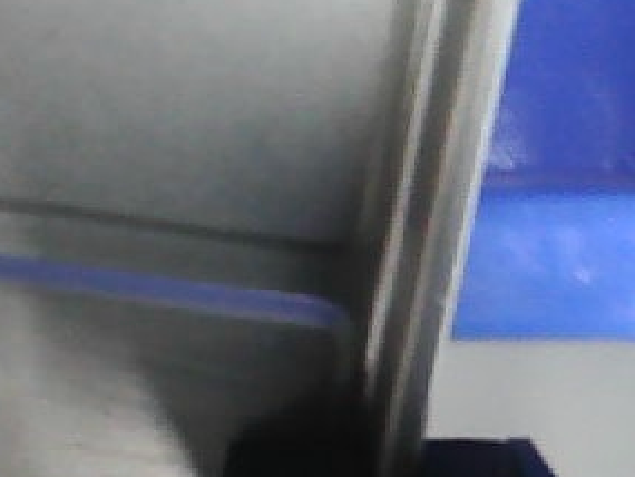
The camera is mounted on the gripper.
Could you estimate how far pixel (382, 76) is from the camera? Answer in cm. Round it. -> Pixel (382, 76) sits about 11 cm away.
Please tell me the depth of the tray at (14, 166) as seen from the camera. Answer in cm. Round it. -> The camera is 11 cm from the tray at (14, 166).
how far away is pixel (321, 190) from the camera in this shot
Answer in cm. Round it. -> It's about 11 cm away.
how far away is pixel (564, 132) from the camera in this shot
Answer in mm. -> I'd say 304 mm.
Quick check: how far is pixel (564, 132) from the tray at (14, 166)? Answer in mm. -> It comes to 216 mm.
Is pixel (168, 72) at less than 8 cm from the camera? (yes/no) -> No
